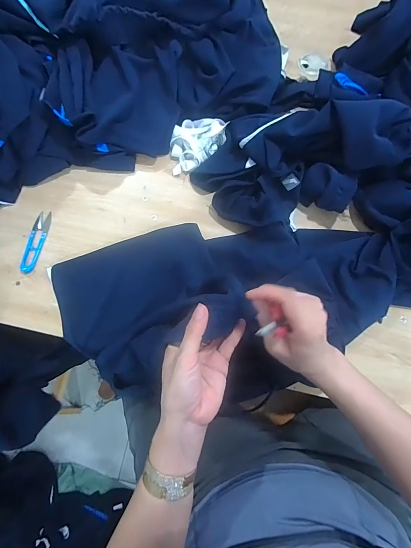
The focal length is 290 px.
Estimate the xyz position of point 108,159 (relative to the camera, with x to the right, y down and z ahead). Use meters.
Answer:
(-0.189, -0.223, 0.569)

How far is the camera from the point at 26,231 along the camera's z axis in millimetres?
538

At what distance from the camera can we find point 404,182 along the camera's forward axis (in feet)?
1.615

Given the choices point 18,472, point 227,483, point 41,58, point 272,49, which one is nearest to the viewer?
point 227,483

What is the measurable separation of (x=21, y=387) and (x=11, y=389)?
23 mm

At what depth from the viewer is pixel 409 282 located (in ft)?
1.606

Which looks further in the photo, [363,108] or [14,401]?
[14,401]

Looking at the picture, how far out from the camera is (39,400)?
57.1 cm

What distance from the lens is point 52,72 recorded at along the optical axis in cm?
51.6

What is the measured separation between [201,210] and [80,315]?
0.939ft

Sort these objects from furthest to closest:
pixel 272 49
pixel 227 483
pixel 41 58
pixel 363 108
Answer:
pixel 272 49
pixel 41 58
pixel 363 108
pixel 227 483

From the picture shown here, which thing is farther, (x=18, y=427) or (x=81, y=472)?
(x=81, y=472)

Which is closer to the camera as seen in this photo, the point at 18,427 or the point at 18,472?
the point at 18,427

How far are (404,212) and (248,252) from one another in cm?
26.2

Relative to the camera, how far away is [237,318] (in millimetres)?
329

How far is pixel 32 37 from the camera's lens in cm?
49.5

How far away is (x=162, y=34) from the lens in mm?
520

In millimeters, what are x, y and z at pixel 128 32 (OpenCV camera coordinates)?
(-135, -424, 512)

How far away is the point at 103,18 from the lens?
0.485 m

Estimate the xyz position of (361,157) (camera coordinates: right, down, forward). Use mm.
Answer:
(255, -190, 477)

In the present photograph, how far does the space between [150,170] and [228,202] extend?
0.175 metres

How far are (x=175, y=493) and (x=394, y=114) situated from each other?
59.8 cm

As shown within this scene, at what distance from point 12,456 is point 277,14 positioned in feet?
5.285
